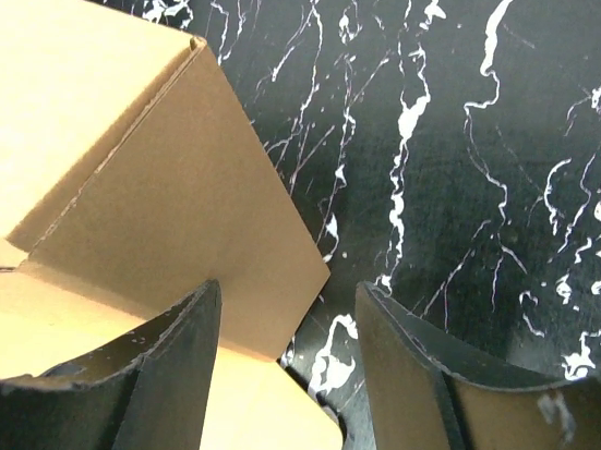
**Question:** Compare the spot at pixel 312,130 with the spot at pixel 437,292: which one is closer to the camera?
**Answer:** spot at pixel 437,292

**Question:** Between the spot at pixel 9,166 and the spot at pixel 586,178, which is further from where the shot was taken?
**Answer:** spot at pixel 586,178

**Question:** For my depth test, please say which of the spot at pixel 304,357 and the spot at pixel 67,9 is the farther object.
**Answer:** spot at pixel 304,357

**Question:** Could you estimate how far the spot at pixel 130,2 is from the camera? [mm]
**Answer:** 358

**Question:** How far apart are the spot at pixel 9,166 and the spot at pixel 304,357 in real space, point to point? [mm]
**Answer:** 196

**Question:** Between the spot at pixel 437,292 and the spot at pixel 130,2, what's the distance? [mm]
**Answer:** 338

